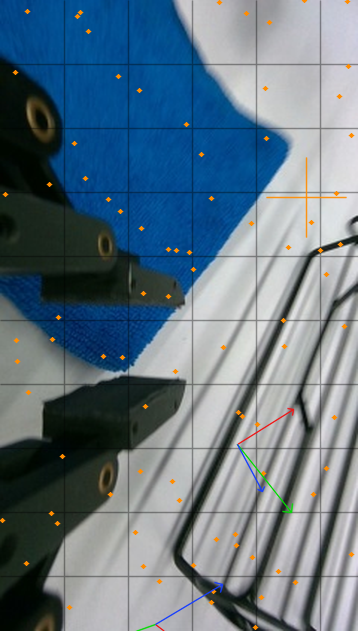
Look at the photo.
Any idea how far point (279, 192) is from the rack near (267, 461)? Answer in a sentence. The rack near (267, 461) lies at a distance from point (279, 192) of about 6.6 inches.
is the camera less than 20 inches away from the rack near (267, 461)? yes
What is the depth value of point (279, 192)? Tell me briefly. The photo places point (279, 192) at a depth of 8.5 inches.
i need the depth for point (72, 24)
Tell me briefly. The distance from the camera to point (72, 24) is 4.7 inches.
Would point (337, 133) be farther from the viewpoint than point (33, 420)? yes
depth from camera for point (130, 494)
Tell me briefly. The photo places point (130, 494) at a depth of 5.2 inches.
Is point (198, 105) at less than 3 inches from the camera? no
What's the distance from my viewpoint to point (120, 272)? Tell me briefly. The photo places point (120, 272) at a depth of 2.8 inches.
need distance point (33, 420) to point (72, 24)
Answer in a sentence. In the real scene, point (33, 420) and point (72, 24) are separated by 5.8 inches, point to point.
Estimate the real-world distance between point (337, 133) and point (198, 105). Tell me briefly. The distance from point (337, 133) to point (198, 105) is 6.7 inches.
